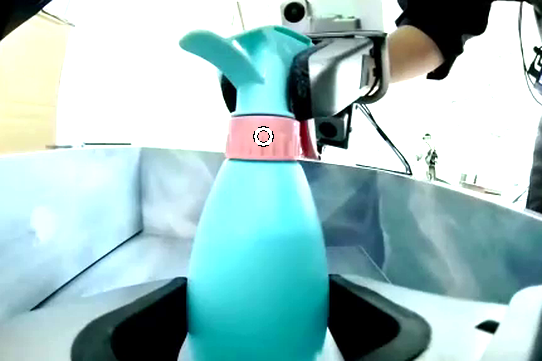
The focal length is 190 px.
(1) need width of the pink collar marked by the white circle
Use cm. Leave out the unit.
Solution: 2.1
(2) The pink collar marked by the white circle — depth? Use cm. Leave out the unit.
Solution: 8.3
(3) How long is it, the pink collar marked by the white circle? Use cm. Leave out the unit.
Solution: 3.5
